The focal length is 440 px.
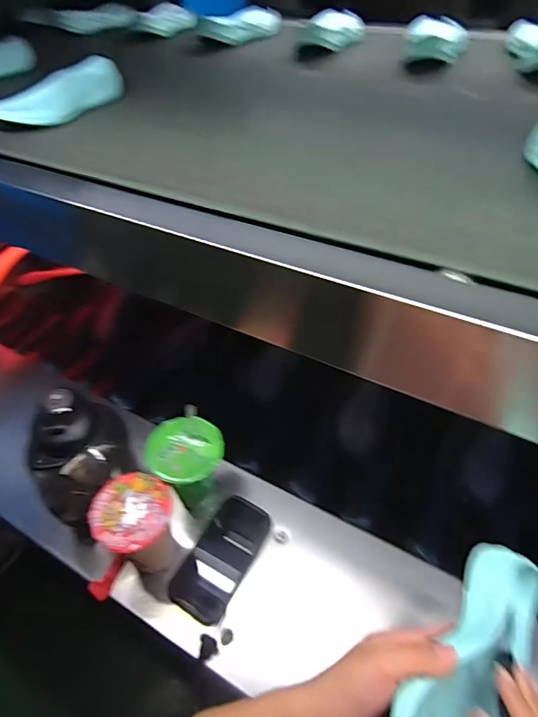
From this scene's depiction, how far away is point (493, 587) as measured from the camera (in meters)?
0.38

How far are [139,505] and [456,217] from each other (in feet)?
1.48

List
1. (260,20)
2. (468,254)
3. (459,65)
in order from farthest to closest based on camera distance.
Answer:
1. (260,20)
2. (459,65)
3. (468,254)

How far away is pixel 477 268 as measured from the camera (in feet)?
1.15

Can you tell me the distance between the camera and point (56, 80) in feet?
1.90

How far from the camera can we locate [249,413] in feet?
2.63

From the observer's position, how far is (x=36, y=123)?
55.7 cm

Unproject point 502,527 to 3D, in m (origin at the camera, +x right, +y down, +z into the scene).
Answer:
(0.348, 0.253, 0.685)

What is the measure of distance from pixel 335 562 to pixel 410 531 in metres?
0.16

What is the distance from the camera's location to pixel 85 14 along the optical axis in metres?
0.97

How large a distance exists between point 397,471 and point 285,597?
0.26m

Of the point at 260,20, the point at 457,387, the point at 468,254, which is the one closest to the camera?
the point at 468,254

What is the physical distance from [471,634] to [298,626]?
11.82 inches

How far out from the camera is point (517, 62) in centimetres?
67.4

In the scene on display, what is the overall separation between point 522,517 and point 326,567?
1.000ft

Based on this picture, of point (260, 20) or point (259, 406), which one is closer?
point (259, 406)

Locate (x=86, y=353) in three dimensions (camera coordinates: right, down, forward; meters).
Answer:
(-0.401, -0.011, 0.949)

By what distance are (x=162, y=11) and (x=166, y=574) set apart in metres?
1.14

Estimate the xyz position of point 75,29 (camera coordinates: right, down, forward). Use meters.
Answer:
(-0.444, -0.754, 0.969)

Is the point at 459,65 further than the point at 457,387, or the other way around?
the point at 459,65

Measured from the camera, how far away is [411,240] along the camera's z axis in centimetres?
37.7

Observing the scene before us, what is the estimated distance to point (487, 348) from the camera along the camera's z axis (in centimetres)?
52.3

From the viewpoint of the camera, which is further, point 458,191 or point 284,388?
point 284,388
